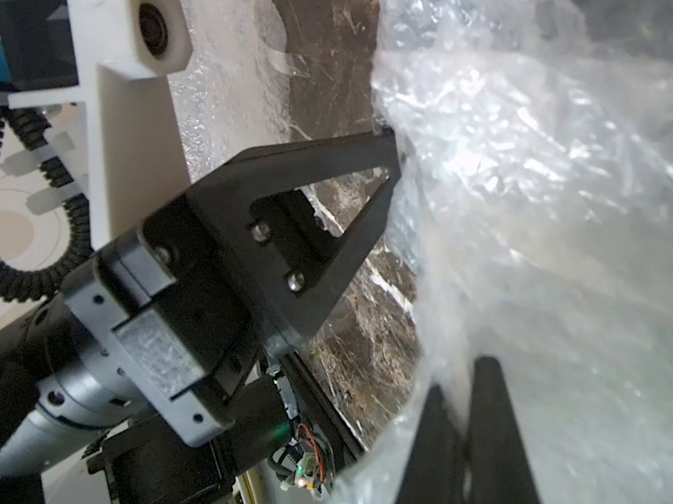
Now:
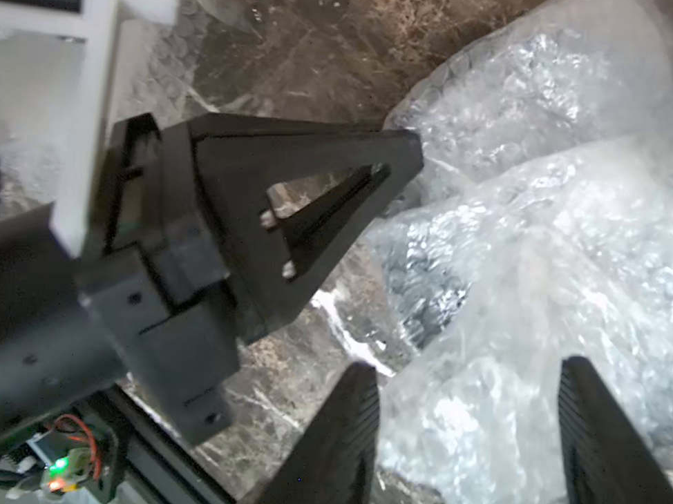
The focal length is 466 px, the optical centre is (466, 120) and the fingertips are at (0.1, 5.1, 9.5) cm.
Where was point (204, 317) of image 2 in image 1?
[161, 320]
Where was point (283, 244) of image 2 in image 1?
[279, 257]
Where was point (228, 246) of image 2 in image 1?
[217, 259]
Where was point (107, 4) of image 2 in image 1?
[92, 71]
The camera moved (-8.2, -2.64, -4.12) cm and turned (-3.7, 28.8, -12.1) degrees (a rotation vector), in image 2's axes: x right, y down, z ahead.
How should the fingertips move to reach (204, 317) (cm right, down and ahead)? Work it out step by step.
Same point in image 1: (161, 320)
Lens distortion: small
With the camera's turn undone = (161, 320) rotated by (3.7, -28.8, 12.1) degrees = (-466, 273)
Shift in x = -466 - 204 = -670 px
Pixels from centre = -466 - 466 = -932 px
Depth = (focal length * move right - pixels from centre * move ahead) / shift = (466 * (-8.2) - (-932) * (-4.12)) / (-670) = (-3821.2 - 3839.84) / (-670) = -7661.04 / (-670) = 11.4 cm
Right of the camera ~ -6.4 cm
Down from the camera ~ 4.5 cm
Offset = (right, down, depth) - fingertips = (-6.4, 4.5, 11.4) - (0.1, 5.1, 9.5) = (-6.5, -0.6, 1.9) cm
Would the fingertips close on that exact spot? no
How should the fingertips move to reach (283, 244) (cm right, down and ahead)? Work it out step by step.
Same point in image 1: (279, 257)
Lens distortion: small
With the camera's turn undone = (279, 257) rotated by (3.7, -28.8, 12.1) degrees = (-133, 188)
Shift in x = -133 - 283 = -416 px
Pixels from centre = -133 - 466 = -599 px
Depth = (focal length * move right - pixels from centre * move ahead) / shift = (466 * (-8.2) - (-599) * (-4.12)) / (-416) = (-3821.2 - 2467.88) / (-416) = -6289.08 / (-416) = 15.1 cm
Right of the camera ~ -5.9 cm
Down from the camera ~ 3.8 cm
Offset = (right, down, depth) - fingertips = (-5.9, 3.8, 15.1) - (0.1, 5.1, 9.5) = (-6.0, -1.3, 5.6) cm
Would the fingertips close on that exact spot? no
